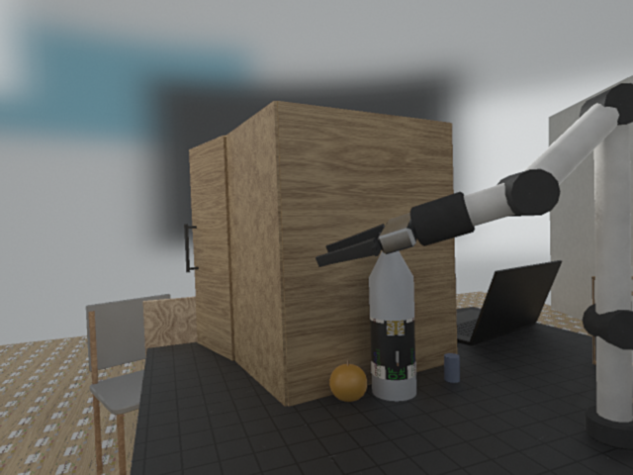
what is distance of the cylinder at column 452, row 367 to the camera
857 millimeters
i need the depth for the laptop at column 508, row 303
1131 millimeters
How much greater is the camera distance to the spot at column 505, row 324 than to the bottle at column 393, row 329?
397 millimeters
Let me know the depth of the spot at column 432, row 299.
946 millimeters
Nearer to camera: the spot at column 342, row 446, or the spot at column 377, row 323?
the spot at column 342, row 446
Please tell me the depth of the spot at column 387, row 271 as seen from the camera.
782 millimeters
